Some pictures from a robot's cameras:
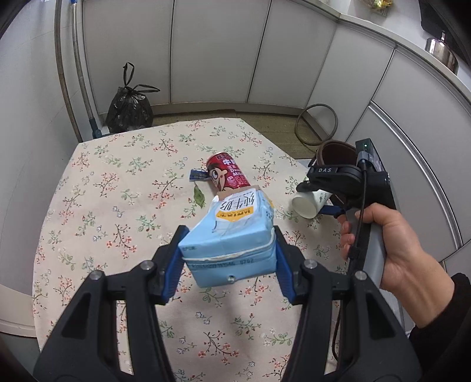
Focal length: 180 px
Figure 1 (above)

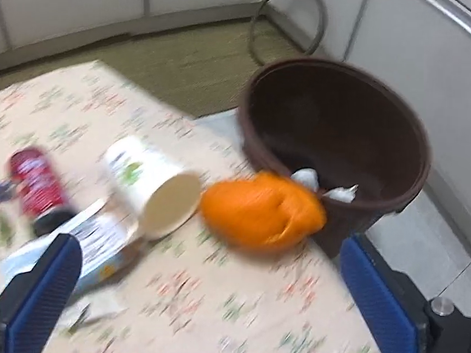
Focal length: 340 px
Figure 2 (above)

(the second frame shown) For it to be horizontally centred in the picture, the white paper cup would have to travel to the right.
